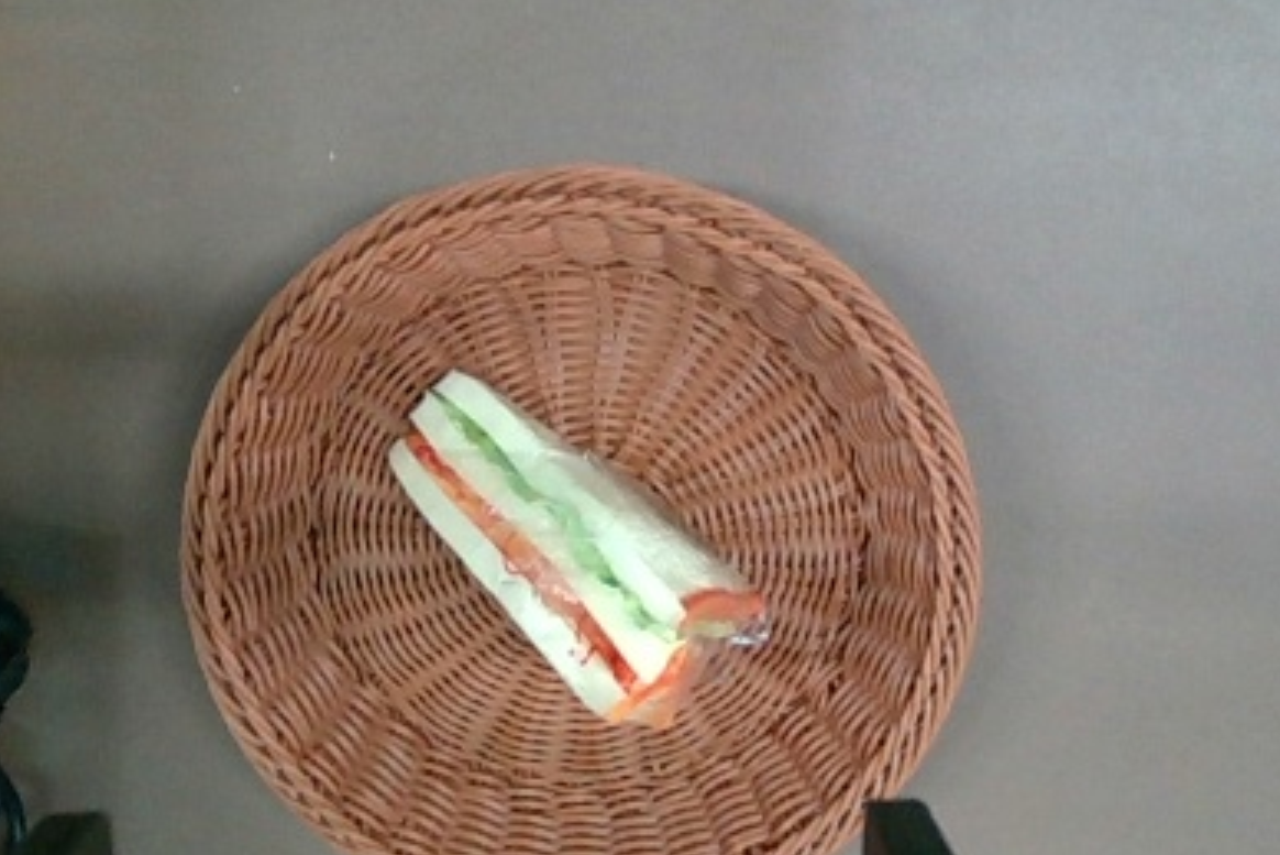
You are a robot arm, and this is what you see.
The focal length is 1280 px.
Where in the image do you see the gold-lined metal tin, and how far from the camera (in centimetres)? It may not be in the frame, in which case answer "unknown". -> unknown
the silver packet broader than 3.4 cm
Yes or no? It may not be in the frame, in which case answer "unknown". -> unknown
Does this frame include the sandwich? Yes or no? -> Yes
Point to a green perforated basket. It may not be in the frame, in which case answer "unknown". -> unknown
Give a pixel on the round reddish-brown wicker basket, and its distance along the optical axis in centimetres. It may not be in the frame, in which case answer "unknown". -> (321,404), 49.2 cm
